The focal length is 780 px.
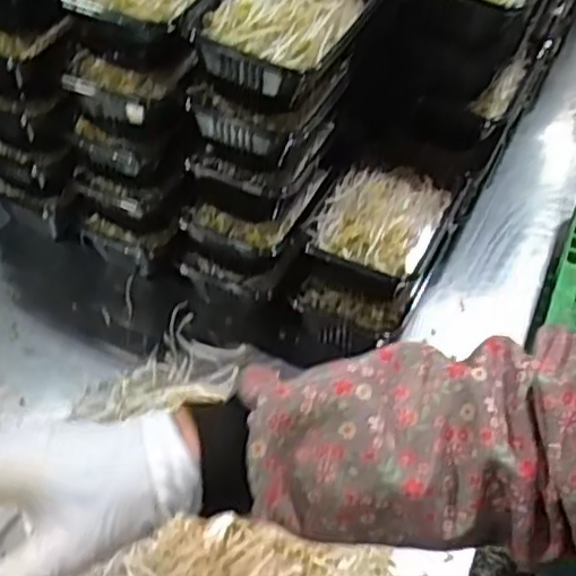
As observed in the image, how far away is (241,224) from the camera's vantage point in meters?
0.752

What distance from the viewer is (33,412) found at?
721 millimetres

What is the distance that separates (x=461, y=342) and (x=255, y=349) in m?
0.240

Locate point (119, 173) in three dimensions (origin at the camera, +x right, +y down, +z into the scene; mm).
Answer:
(-165, -112, 753)

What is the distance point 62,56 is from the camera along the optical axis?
0.696 metres

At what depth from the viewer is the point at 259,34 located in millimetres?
614

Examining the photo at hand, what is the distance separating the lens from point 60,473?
1.167 feet

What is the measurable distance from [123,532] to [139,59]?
1.456 ft

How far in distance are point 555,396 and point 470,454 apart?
0.170ft

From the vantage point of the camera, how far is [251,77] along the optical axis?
0.616 meters

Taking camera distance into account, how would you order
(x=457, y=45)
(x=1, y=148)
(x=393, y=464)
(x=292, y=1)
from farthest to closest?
(x=1, y=148), (x=457, y=45), (x=292, y=1), (x=393, y=464)

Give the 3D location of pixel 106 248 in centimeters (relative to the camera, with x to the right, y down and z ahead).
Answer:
(-19.5, -4.3, 82.9)

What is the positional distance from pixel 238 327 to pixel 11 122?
1.012ft

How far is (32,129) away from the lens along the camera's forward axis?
0.742m

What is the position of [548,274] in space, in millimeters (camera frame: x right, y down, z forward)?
(300, -16, 919)

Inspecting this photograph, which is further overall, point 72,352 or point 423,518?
point 72,352

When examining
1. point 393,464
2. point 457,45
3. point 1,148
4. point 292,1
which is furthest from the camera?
point 1,148

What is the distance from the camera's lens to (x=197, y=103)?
64.7cm

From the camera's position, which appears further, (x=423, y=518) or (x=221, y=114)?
(x=221, y=114)

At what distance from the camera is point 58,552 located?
0.343m

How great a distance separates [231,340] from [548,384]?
0.479 meters

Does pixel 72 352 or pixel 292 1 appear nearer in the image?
pixel 292 1

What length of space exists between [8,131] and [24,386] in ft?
0.844
